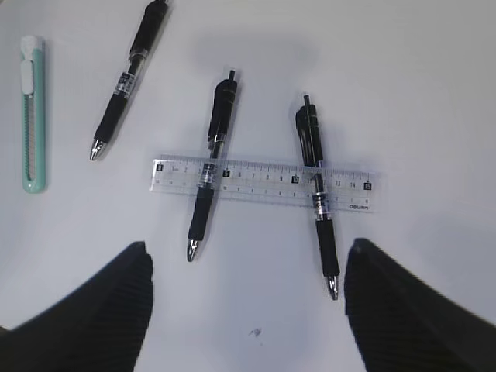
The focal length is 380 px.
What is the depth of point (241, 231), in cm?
27.8
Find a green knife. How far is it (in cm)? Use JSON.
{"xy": [33, 111], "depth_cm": 30.2}
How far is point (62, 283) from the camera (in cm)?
28.4
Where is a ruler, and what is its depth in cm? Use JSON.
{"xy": [264, 184], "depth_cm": 27.2}
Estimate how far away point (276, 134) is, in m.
0.29
